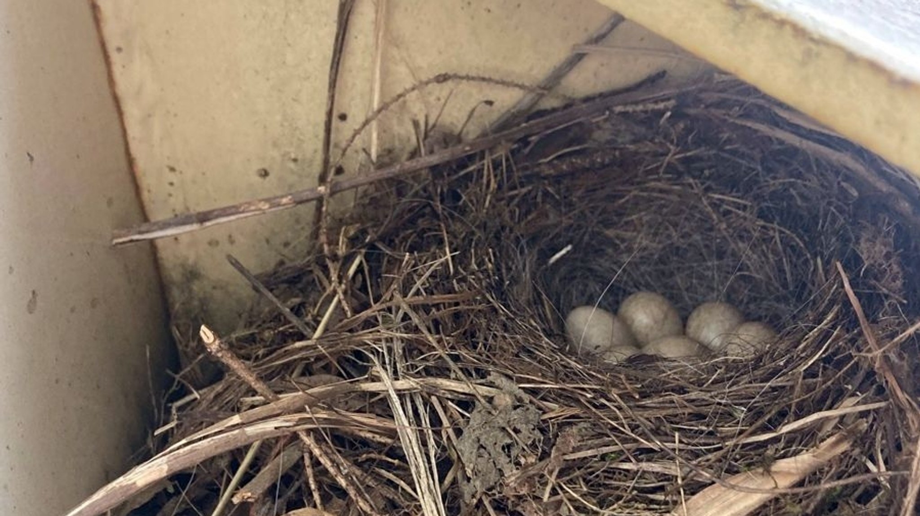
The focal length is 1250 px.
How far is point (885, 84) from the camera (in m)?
0.233
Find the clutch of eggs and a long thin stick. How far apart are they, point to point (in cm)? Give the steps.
Clutch of eggs: at (665, 330), depth ≈ 34.6 cm
Long thin stick: at (393, 170), depth ≈ 33.6 cm
Difference in the image plane ≈ 8.7 cm
Depth difference = 34.6 - 33.6 = 1.0 cm
Total distance = √(difference in the image plane² + depth difference²) = √(8.7² + 1.0²) = 8.8 cm
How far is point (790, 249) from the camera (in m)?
0.347
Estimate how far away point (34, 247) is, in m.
0.288
